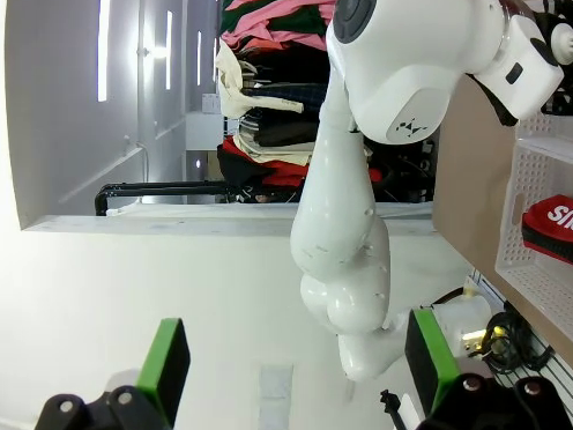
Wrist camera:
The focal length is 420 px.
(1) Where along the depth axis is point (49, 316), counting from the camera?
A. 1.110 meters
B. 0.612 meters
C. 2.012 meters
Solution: C
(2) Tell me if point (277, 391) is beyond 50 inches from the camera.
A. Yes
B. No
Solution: A
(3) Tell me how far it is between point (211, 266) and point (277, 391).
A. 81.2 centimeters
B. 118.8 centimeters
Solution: A
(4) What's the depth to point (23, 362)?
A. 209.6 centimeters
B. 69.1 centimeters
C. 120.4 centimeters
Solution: A
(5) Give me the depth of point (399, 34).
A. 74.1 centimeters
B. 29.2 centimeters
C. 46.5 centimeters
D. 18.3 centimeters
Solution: B
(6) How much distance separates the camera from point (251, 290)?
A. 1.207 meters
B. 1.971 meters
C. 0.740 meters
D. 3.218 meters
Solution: B
